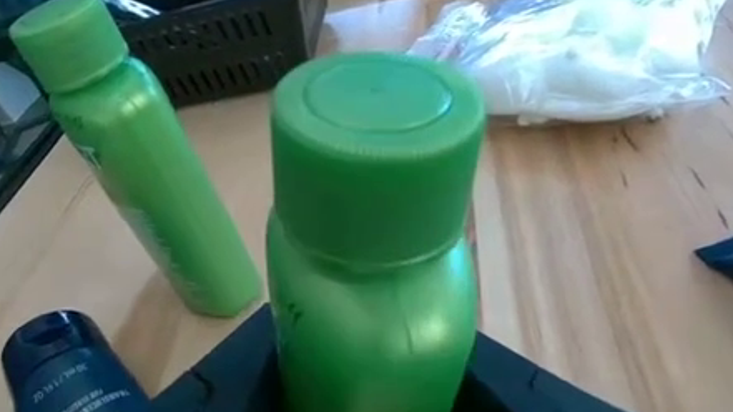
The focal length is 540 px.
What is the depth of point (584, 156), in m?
0.175
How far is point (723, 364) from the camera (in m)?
0.117
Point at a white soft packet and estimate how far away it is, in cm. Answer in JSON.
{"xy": [584, 50], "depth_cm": 17.4}
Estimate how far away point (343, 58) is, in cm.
6.3
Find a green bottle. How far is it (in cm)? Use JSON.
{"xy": [112, 108], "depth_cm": 12.6}
